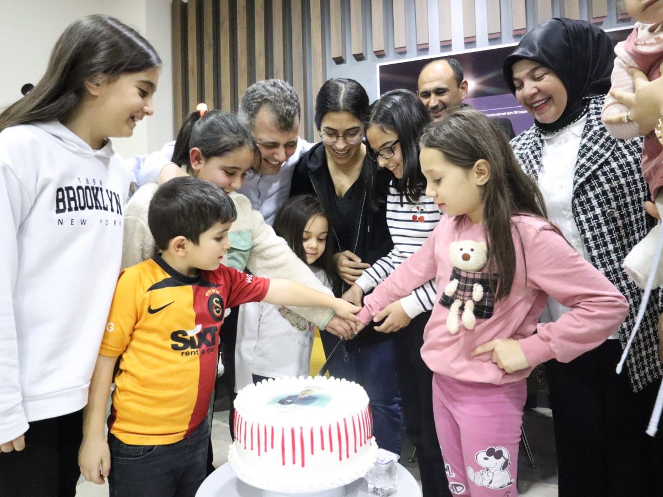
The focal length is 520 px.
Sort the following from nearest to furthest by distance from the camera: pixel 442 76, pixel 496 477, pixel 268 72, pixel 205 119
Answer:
pixel 496 477, pixel 205 119, pixel 442 76, pixel 268 72

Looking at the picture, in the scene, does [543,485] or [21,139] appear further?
[543,485]

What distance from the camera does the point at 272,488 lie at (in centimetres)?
109

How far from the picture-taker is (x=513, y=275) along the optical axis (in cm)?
144

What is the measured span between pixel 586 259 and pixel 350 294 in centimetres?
81

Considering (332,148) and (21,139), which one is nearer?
(21,139)

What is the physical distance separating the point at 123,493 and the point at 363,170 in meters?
1.39

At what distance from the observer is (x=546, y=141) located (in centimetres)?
180

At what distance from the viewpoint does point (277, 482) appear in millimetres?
1090

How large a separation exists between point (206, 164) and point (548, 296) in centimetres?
121

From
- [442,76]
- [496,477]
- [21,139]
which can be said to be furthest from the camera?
[442,76]

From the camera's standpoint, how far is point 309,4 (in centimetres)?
439

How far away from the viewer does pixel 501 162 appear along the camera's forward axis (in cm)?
148

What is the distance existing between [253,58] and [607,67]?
343 cm

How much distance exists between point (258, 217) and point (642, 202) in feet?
4.18

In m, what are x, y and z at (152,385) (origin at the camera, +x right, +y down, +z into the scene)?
(-0.48, 0.37, 1.38)

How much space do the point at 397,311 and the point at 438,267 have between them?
223 millimetres

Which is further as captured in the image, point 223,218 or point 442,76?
point 442,76

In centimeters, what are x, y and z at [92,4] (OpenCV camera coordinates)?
(-200, -204, 429)

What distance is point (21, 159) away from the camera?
115 cm

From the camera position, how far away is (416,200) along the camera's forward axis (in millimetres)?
1889

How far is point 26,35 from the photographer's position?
373 centimetres

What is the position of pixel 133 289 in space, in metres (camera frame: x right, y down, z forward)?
(-0.53, 0.11, 1.39)
